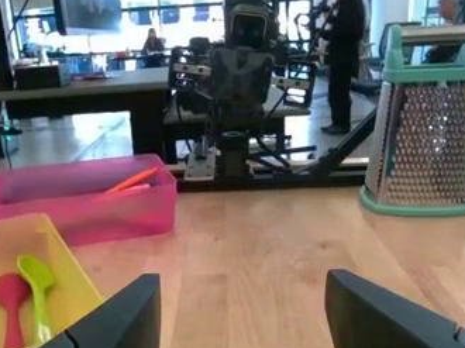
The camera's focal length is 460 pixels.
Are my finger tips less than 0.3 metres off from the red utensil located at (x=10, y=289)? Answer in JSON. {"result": false}
